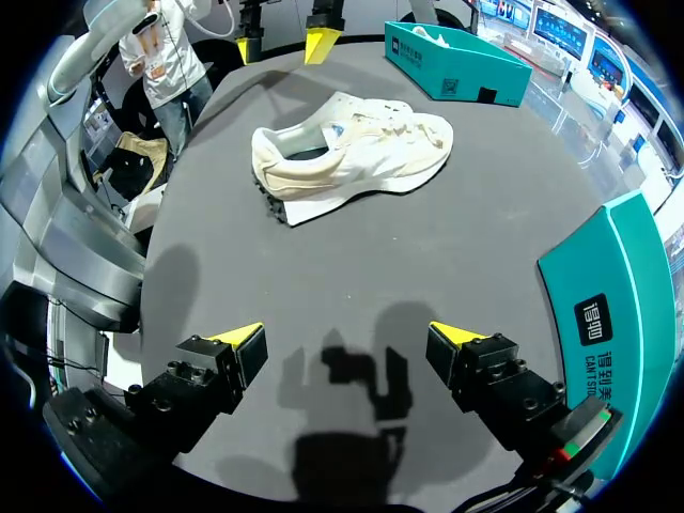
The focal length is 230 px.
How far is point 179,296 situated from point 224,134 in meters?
0.368

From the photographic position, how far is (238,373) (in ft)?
0.239

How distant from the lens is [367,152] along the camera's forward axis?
0.240 metres

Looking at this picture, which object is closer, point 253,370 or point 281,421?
point 253,370

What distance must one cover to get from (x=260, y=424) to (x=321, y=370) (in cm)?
10.4

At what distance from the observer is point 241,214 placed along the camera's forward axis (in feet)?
1.007

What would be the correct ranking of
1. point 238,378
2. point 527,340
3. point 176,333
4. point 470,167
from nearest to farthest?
1. point 238,378
2. point 527,340
3. point 176,333
4. point 470,167

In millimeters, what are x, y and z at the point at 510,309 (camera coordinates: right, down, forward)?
(197, 77, 213)

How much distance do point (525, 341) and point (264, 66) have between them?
106.9cm

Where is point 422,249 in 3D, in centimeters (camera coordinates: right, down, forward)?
(9.0, 0.4, 25.9)

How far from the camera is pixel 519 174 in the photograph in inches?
11.79

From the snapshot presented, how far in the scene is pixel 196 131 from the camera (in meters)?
0.454

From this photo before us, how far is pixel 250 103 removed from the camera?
47.4cm

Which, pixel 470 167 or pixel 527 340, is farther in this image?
pixel 470 167

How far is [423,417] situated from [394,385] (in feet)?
0.170

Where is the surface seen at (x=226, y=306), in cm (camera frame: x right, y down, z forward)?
(-15.0, 7.5, 24.7)

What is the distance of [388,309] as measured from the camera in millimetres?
232

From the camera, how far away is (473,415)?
0.166 meters

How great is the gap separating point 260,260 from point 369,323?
0.503 ft

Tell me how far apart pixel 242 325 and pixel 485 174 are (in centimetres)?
41.0

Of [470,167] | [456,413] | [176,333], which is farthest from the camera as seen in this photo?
[470,167]

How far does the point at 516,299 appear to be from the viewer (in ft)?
0.710

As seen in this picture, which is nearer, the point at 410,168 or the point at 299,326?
the point at 299,326
